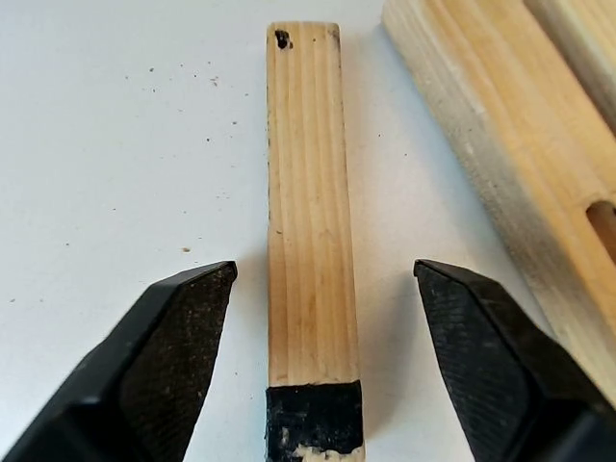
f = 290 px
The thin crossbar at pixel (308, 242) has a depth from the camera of 3.6 in.
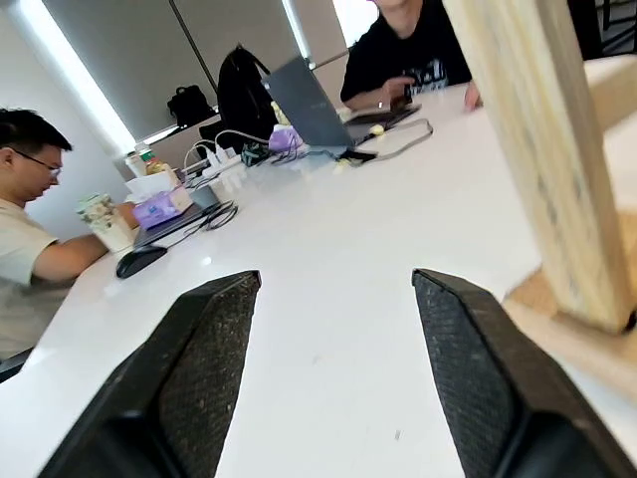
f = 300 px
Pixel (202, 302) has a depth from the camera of 2.8 in.
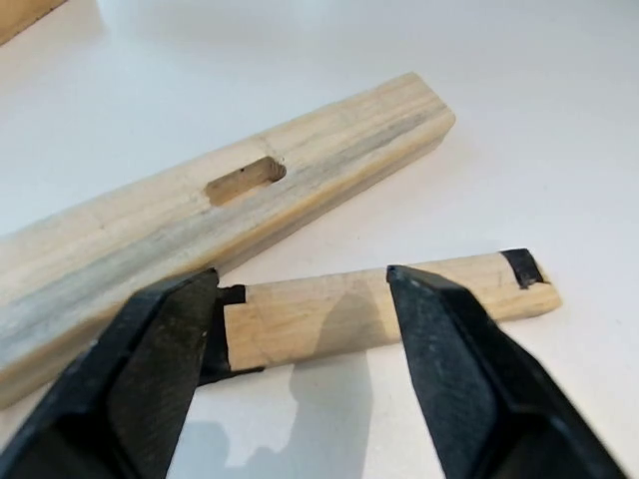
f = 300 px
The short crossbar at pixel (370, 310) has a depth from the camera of 4.5 in.
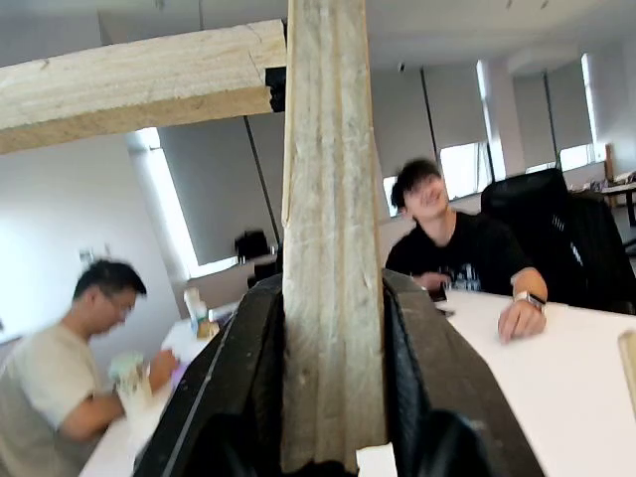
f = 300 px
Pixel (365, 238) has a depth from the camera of 2.9 in.
